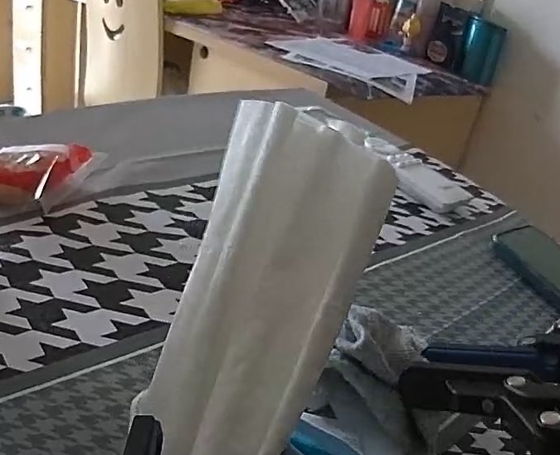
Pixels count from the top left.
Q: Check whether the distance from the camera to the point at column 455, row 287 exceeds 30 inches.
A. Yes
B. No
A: B.
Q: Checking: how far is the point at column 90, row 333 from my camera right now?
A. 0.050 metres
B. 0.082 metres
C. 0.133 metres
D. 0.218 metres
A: D.
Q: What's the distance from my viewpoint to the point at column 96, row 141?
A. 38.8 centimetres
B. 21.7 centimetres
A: A.
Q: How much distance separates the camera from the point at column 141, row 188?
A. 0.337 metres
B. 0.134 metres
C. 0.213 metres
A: A.
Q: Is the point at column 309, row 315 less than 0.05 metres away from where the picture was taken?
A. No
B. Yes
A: A.
